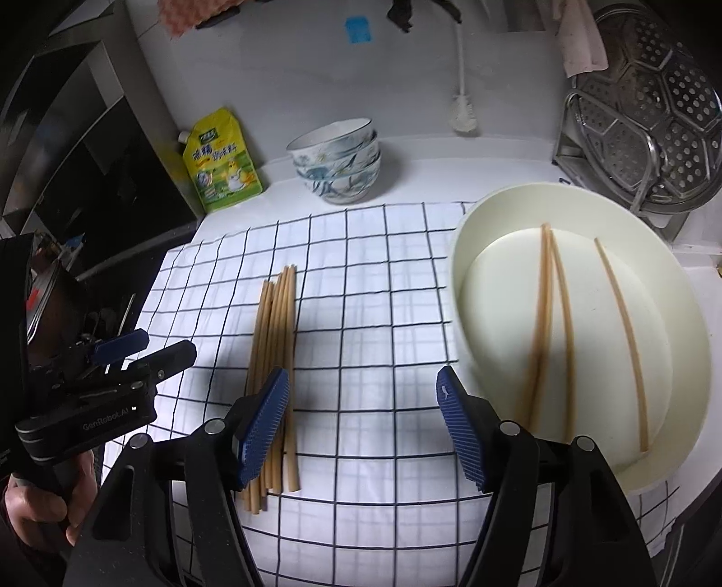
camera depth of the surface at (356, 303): 27.2 centimetres
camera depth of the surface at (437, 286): 26.7 centimetres
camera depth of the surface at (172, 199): 37.6 centimetres
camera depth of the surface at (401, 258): 29.3 centimetres
